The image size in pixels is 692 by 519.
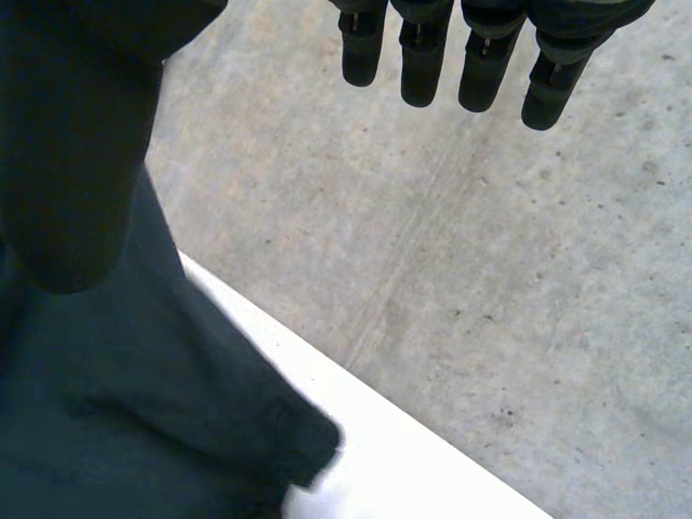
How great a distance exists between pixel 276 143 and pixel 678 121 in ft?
1.712

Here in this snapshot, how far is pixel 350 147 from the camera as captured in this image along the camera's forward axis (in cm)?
62.4

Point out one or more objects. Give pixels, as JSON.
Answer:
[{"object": "garment", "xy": [98, 411]}]

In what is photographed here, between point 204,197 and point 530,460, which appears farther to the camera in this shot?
point 204,197

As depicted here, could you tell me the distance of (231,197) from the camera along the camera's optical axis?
2.352ft

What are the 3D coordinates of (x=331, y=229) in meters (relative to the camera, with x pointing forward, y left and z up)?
(0.634, 0.016, 0.039)

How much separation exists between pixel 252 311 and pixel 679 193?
56.2cm

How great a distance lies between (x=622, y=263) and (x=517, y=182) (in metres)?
0.148

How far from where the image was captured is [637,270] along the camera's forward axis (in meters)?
0.468

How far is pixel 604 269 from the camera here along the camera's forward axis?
482 mm

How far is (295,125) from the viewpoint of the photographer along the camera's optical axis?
666mm

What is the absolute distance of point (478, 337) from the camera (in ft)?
1.770

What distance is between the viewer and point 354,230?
61.8 centimetres

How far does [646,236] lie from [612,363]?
147 millimetres

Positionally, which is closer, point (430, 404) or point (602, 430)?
point (602, 430)

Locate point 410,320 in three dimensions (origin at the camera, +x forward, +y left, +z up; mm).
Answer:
(579, -92, -88)

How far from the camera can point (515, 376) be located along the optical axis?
0.520m

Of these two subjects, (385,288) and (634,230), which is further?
(385,288)
